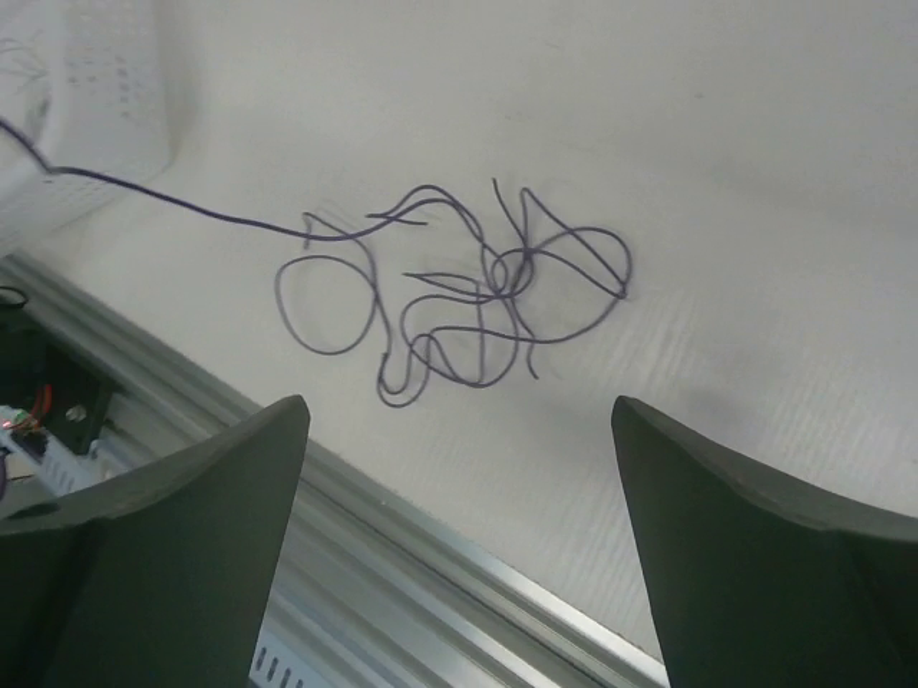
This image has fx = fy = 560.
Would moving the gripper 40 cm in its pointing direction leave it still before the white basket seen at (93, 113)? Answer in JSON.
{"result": false}
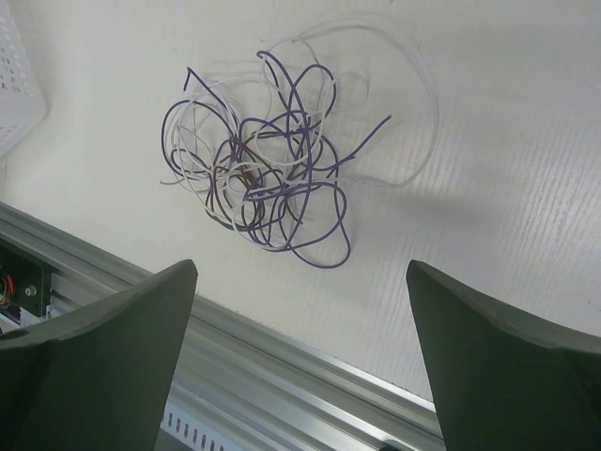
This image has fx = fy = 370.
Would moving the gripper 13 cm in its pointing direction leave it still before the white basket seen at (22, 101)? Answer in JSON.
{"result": true}
